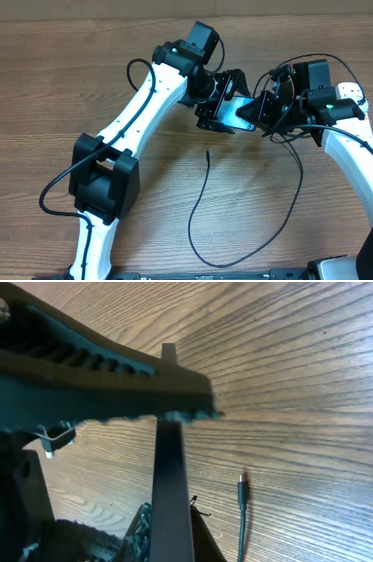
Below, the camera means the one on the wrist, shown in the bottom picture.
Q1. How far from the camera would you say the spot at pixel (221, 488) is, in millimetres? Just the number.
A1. 283

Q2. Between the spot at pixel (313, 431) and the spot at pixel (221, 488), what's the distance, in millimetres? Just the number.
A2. 113

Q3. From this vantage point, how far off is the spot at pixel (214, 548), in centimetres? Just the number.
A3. 6.4

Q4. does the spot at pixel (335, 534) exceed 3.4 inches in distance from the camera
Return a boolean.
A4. True

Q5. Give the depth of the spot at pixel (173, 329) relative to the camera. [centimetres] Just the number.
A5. 30.1

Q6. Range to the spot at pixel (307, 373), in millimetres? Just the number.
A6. 211

